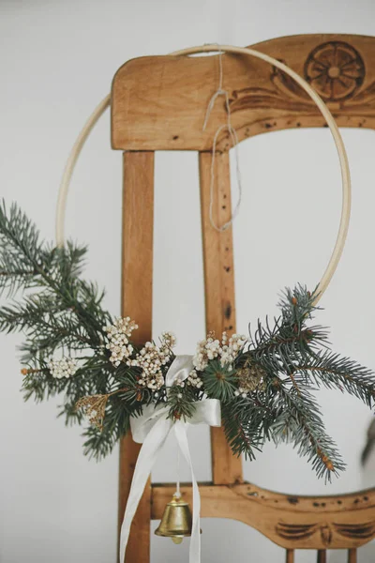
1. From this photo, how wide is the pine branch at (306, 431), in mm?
49 millimetres
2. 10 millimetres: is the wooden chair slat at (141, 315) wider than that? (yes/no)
yes
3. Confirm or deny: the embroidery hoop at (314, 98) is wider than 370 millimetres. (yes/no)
no
